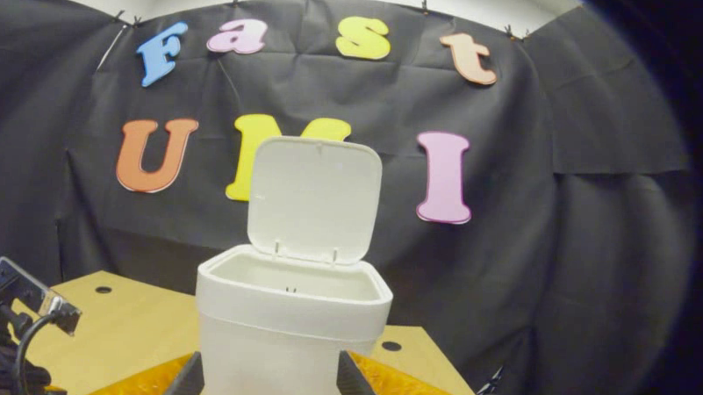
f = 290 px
How much extra distance from the camera does the spot at pixel x=163, y=227 have compared with the spot at pixel x=106, y=340? approximately 40.2cm
I'd like the distance from the camera to the spot at pixel x=256, y=76. approximately 83.6cm
what depth is the spot at pixel x=286, y=112 at approximately 82.7cm
